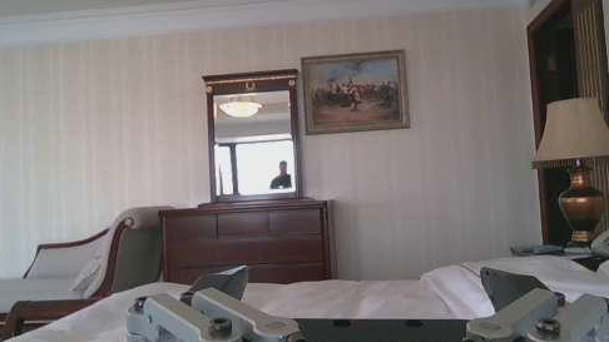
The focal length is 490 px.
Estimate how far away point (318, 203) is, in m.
3.242
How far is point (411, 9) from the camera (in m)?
3.747
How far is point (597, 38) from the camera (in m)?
2.539
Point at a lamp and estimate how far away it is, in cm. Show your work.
Pixel: (578, 135)
Edge pixels: (553, 103), (602, 210)
Span in the image = sqrt((602 - 553)^2 + (210 - 103)^2) = 118 px
Physical span: about 56.1 cm
Distance from the camera = focal length * physical span / span in the image = 490 * 56.1 / 118 = 233.0 cm
